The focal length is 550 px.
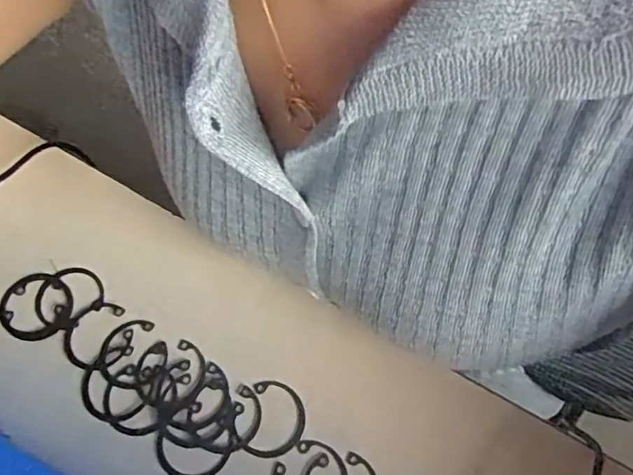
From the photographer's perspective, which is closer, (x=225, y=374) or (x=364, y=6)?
(x=364, y=6)

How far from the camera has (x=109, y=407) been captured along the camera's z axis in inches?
10.83

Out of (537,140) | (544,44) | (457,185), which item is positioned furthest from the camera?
(457,185)

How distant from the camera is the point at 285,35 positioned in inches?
7.18

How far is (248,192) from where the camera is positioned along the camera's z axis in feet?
0.814

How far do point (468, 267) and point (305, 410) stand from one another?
121mm

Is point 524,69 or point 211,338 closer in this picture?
point 524,69

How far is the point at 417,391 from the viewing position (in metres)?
0.276

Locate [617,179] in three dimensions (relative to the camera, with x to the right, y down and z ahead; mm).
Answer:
(88, -17, 163)

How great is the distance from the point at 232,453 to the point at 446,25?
21.3 cm

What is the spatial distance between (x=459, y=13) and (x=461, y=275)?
9.9 cm

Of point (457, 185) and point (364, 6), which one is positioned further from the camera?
point (457, 185)

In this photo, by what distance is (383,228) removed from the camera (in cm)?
21.6

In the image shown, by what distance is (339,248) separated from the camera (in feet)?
0.783

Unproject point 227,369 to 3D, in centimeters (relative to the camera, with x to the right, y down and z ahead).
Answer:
(-4.6, 6.8, 28.4)

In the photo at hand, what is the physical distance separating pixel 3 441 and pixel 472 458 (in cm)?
22.5

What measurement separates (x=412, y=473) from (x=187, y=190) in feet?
0.568

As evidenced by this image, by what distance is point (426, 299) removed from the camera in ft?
0.736

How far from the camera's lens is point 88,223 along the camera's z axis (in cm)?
32.5

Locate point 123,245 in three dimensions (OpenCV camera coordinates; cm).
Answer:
(-11.1, 0.5, 31.8)

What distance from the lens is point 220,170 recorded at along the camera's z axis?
249 mm

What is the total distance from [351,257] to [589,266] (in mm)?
92

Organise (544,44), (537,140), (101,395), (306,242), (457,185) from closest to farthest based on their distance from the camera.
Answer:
(544,44) → (537,140) → (457,185) → (306,242) → (101,395)
